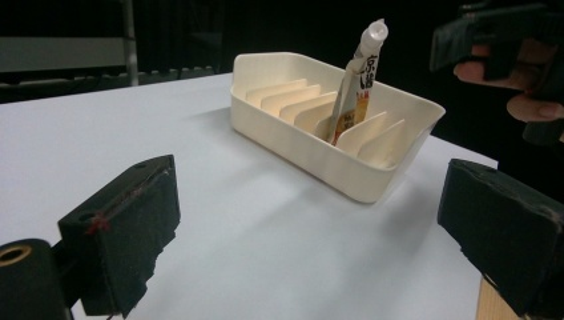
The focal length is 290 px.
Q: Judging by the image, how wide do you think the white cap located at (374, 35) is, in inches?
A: 0.7 inches
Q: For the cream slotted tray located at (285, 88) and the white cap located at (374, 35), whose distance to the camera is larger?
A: The cream slotted tray
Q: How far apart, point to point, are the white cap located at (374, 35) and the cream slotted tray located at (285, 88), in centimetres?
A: 16.0 centimetres
